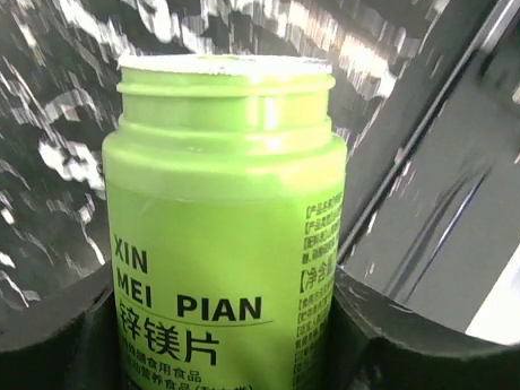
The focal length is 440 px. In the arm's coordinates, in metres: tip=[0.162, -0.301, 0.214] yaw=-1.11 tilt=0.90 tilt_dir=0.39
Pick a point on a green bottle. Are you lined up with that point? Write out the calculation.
Green bottle: at (222, 214)
Where the gripper would land if it went straight down: (223, 252)
Offset right in the image ≈ -0.007 m
Offset up in the image ≈ 0.013 m
Image right, in the arm's axes = (cos(yaw), sin(yaw)) = (cos(-1.11), sin(-1.11)) = (0.445, -0.896)
Image up, in the arm's axes = (-sin(yaw), cos(yaw)) = (0.896, 0.445)
Move = offset right * image right + offset up * image up = -0.007 * (0.445, -0.896) + 0.013 * (0.896, 0.445) = (0.009, 0.012) m
Goal = tip + move = (0.162, -0.301) + (0.009, 0.012) = (0.171, -0.289) m
Distance to move = sqrt(0.009^2 + 0.012^2) = 0.015 m
Lined up (within 0.02 m)? 0.015 < 0.02, so yes
